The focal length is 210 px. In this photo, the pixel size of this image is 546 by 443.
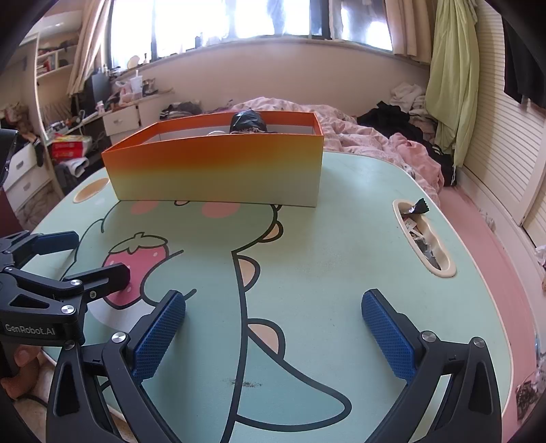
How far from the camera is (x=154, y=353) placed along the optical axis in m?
0.068

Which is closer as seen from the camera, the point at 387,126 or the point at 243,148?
the point at 243,148

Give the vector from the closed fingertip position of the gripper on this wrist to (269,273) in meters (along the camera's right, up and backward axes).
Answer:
(-0.004, 0.010, -0.011)

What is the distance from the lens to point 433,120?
84.7 cm

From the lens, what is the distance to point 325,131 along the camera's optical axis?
58.1cm

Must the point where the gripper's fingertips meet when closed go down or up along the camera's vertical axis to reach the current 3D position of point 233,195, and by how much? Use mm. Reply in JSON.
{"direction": "up", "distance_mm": 73}

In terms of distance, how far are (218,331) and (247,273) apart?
0.149ft

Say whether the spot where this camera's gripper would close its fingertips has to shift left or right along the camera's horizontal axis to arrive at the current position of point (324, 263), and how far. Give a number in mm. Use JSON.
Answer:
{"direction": "right", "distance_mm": 35}

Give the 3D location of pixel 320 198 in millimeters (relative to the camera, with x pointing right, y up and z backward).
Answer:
(48, 36, -211)

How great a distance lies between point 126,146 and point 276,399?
0.311m

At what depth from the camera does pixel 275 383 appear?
0.086 metres

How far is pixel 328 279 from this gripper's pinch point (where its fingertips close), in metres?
0.036

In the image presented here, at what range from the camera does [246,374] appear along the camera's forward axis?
0.089 m

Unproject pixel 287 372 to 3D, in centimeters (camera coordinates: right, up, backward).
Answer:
(0.7, -7.0, -9.0)

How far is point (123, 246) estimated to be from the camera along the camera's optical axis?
0.520 feet

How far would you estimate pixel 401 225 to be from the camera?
6.97 inches

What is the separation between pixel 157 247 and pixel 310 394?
0.154 meters

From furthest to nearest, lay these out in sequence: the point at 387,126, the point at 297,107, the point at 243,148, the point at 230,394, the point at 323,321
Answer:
the point at 387,126, the point at 297,107, the point at 243,148, the point at 323,321, the point at 230,394

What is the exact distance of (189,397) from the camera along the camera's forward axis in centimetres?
7.7

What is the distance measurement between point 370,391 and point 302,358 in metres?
0.042

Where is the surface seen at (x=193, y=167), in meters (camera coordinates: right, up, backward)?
(-0.074, 0.061, -0.180)

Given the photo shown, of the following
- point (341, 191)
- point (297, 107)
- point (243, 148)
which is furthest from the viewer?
point (297, 107)

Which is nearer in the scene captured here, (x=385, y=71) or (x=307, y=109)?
(x=307, y=109)

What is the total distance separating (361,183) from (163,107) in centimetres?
168.5

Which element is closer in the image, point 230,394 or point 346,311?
point 230,394

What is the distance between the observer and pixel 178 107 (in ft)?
4.015

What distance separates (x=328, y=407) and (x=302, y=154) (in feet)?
0.571
